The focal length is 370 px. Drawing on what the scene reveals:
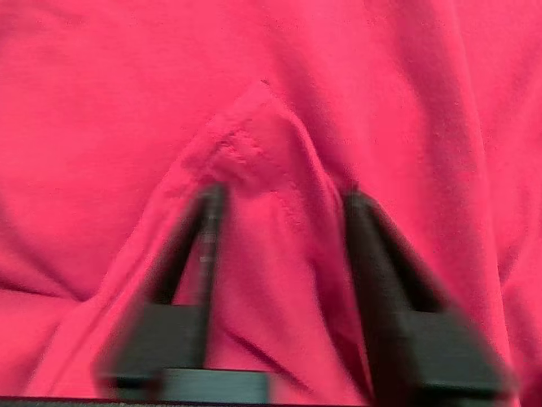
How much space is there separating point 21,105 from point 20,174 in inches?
0.81

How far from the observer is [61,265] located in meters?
0.11

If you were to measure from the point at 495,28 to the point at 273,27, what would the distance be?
0.237 ft

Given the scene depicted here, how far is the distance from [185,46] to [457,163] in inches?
3.63

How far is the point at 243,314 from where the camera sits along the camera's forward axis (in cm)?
11.4

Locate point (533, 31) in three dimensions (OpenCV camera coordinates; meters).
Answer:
(0.084, -0.055, 0.123)

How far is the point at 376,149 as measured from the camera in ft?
0.39

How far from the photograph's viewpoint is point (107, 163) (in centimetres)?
11.1

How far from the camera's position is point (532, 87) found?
0.12m

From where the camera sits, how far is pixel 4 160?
0.11 m

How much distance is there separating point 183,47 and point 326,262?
7.9 centimetres

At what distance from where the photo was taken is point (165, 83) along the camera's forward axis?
11.1cm

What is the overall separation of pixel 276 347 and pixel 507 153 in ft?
0.33

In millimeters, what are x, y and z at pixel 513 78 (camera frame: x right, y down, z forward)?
(79, -41, 124)

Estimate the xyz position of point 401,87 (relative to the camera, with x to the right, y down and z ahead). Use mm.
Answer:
(41, -37, 120)

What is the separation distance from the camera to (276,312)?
115mm

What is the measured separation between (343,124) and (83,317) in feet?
0.33

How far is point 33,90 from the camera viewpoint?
0.348 feet
